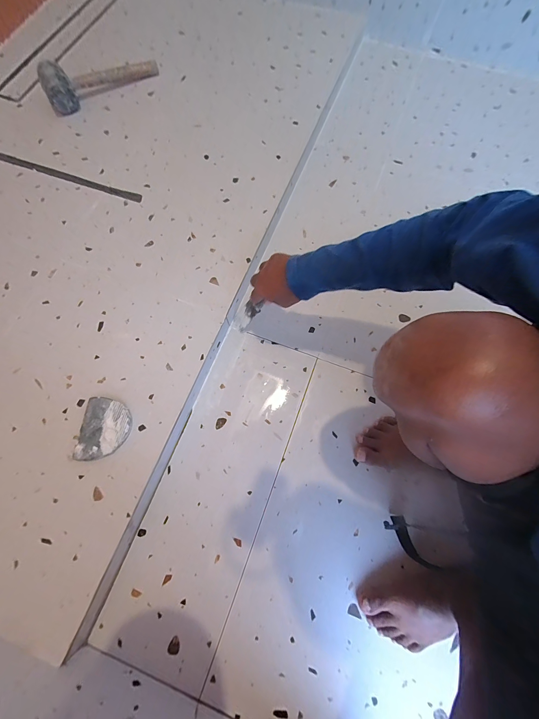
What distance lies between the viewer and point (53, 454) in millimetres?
499

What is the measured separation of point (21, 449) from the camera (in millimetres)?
506

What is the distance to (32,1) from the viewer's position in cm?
106.2

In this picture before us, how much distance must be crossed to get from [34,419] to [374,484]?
653 mm

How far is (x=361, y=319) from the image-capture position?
63.9cm

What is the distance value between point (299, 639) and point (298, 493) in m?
0.23

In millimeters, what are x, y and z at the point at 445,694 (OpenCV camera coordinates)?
(284, 542, 453)

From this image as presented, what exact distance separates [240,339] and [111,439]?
12.20 inches

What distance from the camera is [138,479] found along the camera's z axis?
487mm

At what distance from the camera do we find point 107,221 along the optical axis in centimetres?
66.6

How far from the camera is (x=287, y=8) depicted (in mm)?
1010

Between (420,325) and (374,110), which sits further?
(374,110)

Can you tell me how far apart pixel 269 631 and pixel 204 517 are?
214 millimetres

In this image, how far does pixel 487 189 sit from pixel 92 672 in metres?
1.36

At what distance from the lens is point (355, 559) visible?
502 millimetres

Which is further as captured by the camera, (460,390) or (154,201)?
(154,201)

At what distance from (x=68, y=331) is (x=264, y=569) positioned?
59.8 centimetres

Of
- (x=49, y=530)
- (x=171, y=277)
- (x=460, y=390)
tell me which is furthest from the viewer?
(x=171, y=277)

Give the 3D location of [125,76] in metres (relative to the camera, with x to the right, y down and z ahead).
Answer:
(-0.427, -0.840, 0.831)

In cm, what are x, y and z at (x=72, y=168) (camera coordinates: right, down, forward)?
(-51.5, -49.9, 73.0)

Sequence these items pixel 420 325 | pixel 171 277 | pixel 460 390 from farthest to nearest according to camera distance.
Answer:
1. pixel 171 277
2. pixel 420 325
3. pixel 460 390

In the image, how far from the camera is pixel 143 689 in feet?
1.43

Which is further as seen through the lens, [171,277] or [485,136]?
[485,136]
